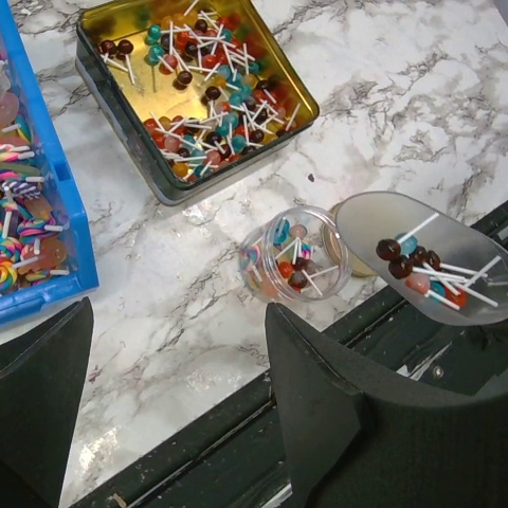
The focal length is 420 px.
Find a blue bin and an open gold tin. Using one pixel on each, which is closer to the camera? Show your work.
Blue bin: at (75, 228), depth ≈ 25.0 cm
Open gold tin: at (109, 106), depth ≈ 36.4 cm
Comparison: 25.0 < 36.4
Closer to the camera: blue bin
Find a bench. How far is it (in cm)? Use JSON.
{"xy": [405, 95], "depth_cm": 51.1}
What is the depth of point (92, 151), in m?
0.373
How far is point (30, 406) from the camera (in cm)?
9.3
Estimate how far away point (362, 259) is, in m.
0.247
